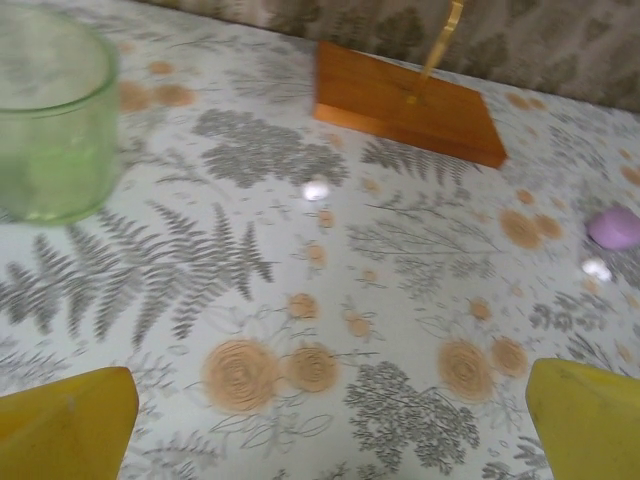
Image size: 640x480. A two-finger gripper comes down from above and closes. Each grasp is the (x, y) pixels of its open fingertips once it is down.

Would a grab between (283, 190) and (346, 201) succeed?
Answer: Yes

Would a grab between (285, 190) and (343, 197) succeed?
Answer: Yes

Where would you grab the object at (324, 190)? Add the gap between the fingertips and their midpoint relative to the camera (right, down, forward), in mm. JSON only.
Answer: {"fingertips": [[294, 189], [335, 195]], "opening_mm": 34, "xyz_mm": [-6, -38, 307]}

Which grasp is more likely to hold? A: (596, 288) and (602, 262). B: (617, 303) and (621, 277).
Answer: A

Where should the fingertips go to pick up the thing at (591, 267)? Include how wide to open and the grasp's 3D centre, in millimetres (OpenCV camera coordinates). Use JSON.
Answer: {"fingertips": [[585, 279], [592, 256]], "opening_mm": 39, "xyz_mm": [250, 25, 363]}

